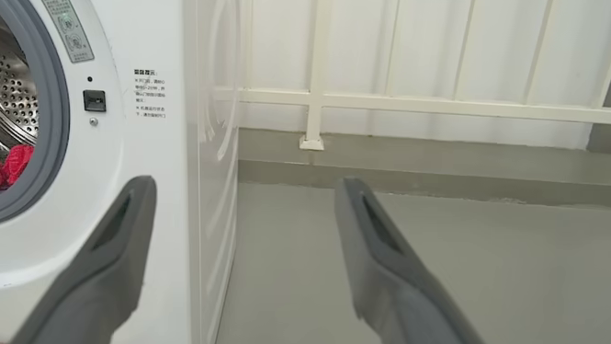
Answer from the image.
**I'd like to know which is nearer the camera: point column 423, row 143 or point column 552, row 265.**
Point column 552, row 265

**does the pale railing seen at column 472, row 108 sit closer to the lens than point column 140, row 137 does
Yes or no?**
No

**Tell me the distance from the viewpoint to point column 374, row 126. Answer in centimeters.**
About 143 cm

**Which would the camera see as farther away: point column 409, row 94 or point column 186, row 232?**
Point column 409, row 94

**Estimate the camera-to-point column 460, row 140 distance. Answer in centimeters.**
About 146 cm

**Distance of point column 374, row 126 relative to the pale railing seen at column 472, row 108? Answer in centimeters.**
About 27 cm

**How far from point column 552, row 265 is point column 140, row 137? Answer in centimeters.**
About 92 cm

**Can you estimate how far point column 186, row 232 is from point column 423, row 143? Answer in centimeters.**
About 108 cm

